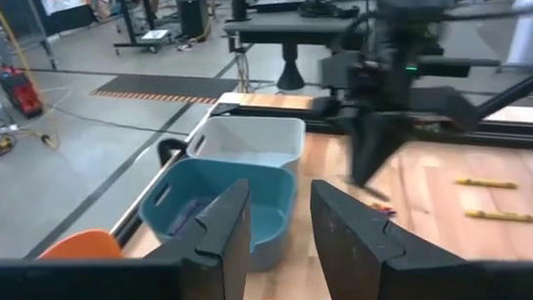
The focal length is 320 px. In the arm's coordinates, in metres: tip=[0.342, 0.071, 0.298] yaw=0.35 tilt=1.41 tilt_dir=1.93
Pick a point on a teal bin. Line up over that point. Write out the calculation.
Teal bin: pixel (198, 178)
Going straight down, the gripper lands: below the image
Gap right in the image ≈ -0.122 m
Gap up in the image ≈ 0.348 m
Image right, in the arm's axes = (cos(yaw), sin(yaw)) = (cos(0.35), sin(0.35)) = (0.939, 0.343)
Image up, in the arm's axes = (-sin(yaw), cos(yaw)) = (-0.343, 0.939)
Move = gap right × image right + gap up × image up = -0.122 × (0.939, 0.343) + 0.348 × (-0.343, 0.939) = (-0.234, 0.285) m
Goal = tip + move = (0.342, 0.071) + (-0.234, 0.285) = (0.108, 0.356) m
Distance to move = √((-0.234)² + 0.285²) = 0.369 m
Lined up to begin with (within 0.02 m)? 0.369 ≥ 0.02, so no
